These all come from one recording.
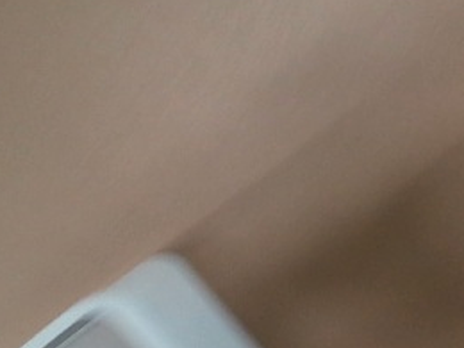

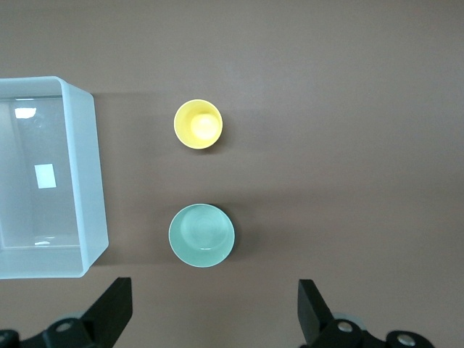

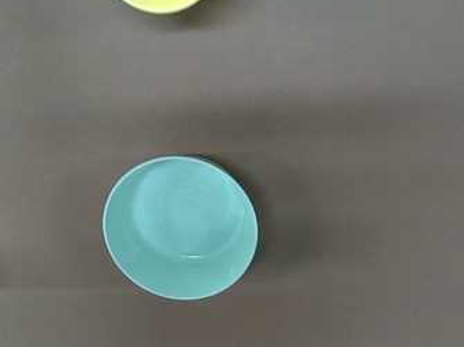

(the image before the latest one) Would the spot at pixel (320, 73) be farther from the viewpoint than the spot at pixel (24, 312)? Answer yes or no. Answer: No
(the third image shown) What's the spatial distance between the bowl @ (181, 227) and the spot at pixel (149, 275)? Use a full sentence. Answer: The direct distance between the bowl @ (181, 227) and the spot at pixel (149, 275) works out to 51 mm.
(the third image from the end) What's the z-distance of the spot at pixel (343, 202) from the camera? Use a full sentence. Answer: Seen from the camera, the spot at pixel (343, 202) lies at a depth of 322 mm.
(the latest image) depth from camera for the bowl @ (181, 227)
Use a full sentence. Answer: The image puts the bowl @ (181, 227) at a depth of 472 mm.
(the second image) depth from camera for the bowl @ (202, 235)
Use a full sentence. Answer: The z-distance from the camera to the bowl @ (202, 235) is 563 mm.
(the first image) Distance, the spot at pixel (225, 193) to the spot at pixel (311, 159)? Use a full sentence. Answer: The Euclidean distance from the spot at pixel (225, 193) to the spot at pixel (311, 159) measures 43 mm.
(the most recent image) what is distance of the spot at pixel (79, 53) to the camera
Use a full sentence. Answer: From the lens, the spot at pixel (79, 53) is about 427 mm away.
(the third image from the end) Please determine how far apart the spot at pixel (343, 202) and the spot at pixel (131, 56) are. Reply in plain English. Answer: Straight-line distance, the spot at pixel (343, 202) to the spot at pixel (131, 56): 116 mm.
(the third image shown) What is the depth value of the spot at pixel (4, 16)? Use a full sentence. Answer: The distance between the lens and the spot at pixel (4, 16) is 422 mm.
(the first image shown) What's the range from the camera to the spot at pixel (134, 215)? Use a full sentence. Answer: The camera sees the spot at pixel (134, 215) at a depth of 334 mm.
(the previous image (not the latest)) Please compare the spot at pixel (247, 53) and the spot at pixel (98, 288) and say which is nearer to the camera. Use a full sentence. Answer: Depth-wise, of the spot at pixel (247, 53) and the spot at pixel (98, 288), the nearer is the spot at pixel (247, 53).
